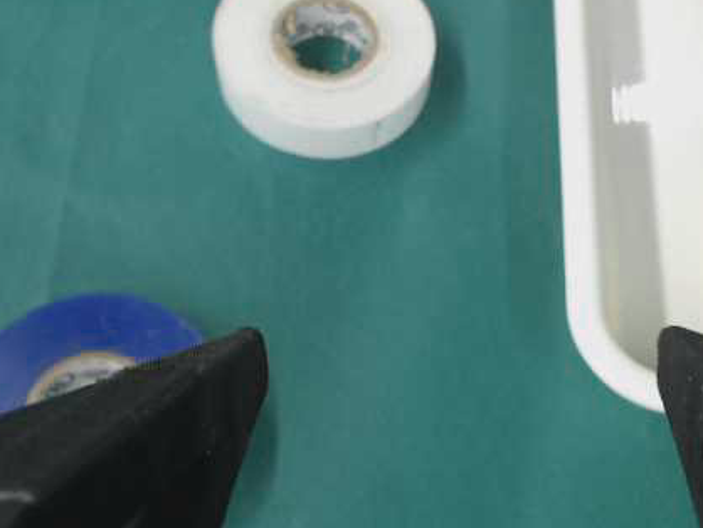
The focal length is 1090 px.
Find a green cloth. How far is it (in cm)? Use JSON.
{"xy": [453, 505], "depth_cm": 32.7}
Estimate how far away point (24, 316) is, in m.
0.316
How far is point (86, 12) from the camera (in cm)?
38.5
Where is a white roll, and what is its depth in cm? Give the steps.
Position in the image: (310, 110)
Edge pixels: (214, 54), (434, 54)
Span in the image = 434 - 214 = 220 px
Physical span ≈ 7.4 cm
Distance from the camera = focal length * physical span / span in the image = 1090 * 7.4 / 220 = 36.7 cm
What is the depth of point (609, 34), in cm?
40.8
